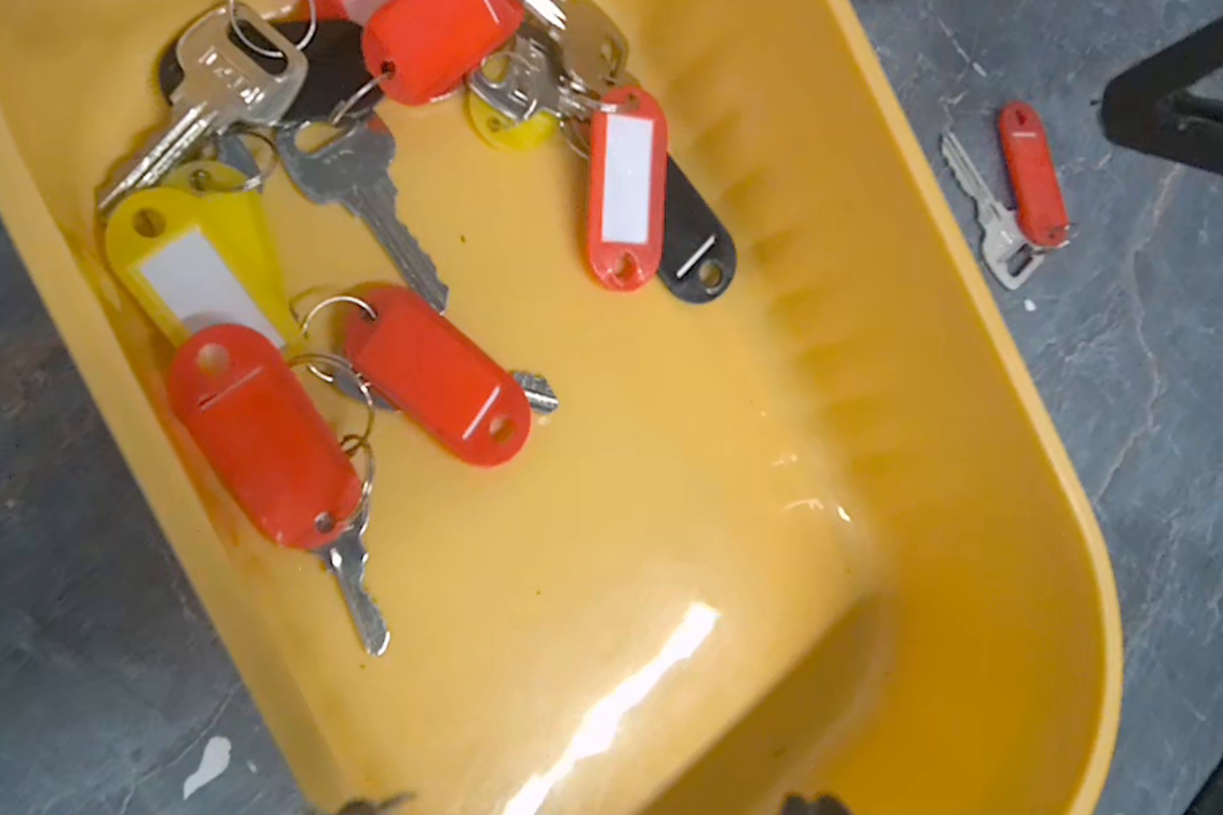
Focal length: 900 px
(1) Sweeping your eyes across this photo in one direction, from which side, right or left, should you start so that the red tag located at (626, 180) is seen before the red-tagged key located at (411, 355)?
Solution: right
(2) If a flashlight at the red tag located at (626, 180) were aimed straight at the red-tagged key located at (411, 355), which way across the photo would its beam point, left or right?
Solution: left
